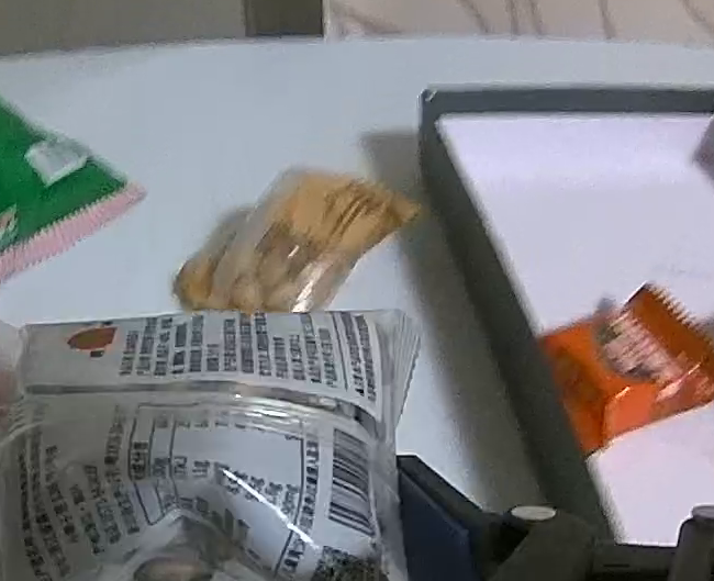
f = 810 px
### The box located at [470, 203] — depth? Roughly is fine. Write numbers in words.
Eleven inches

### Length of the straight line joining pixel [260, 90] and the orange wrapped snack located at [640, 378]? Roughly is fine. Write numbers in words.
Ten inches

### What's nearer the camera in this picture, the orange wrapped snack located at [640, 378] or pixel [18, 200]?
The orange wrapped snack located at [640, 378]

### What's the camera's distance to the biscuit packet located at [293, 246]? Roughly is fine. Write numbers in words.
Eleven inches

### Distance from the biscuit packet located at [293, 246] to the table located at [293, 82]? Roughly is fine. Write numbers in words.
Seven inches

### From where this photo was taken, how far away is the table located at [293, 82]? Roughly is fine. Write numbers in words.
Seventeen inches

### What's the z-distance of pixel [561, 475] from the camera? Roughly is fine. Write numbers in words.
Nine inches

